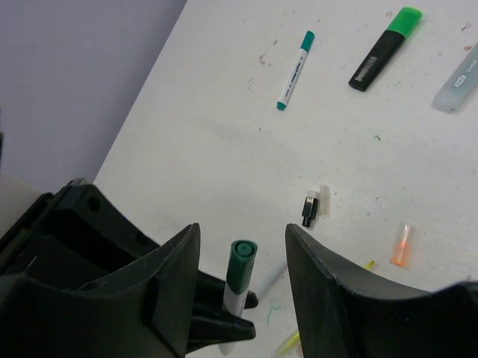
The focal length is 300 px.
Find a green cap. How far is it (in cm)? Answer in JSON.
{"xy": [405, 22], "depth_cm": 33.2}
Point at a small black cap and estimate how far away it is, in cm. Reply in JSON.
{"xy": [310, 207], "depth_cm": 32.7}
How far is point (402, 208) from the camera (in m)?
0.29
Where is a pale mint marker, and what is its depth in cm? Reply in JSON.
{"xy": [459, 82], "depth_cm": 28.2}
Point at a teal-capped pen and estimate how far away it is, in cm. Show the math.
Location: (295, 71)
Edges: (279, 110), (312, 31)
Apparent size = √((312 - 279)² + (110 - 31)²) = 86 px
Physical size ≈ 12.4 cm
Distance from the camera = focal length · physical size / apparent size = 300 · 12.4 / 86 = 43.3 cm
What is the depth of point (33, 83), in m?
0.53
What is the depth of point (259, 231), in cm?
36.6
